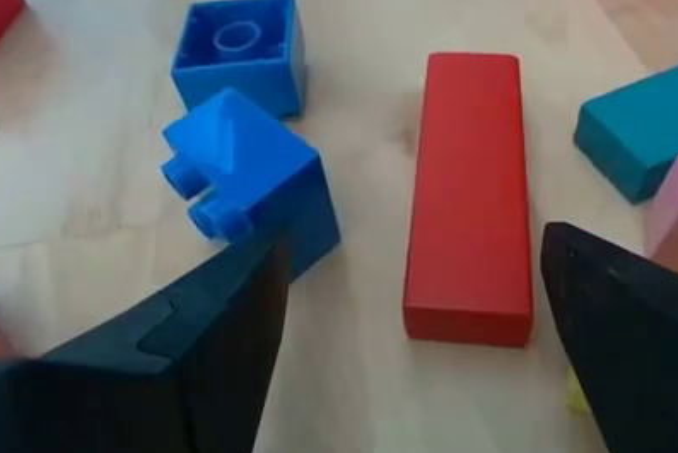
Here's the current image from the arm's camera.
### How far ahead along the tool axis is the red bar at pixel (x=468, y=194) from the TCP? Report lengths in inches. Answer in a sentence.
Depth-wise, along the approach, the red bar at pixel (x=468, y=194) lies in front of the fingers by 0.6 inches.

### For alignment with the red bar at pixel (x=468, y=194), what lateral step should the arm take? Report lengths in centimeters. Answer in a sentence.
The horizontal offset in the image from the tool tip to the red bar at pixel (x=468, y=194) is 1.2 centimeters to the right.

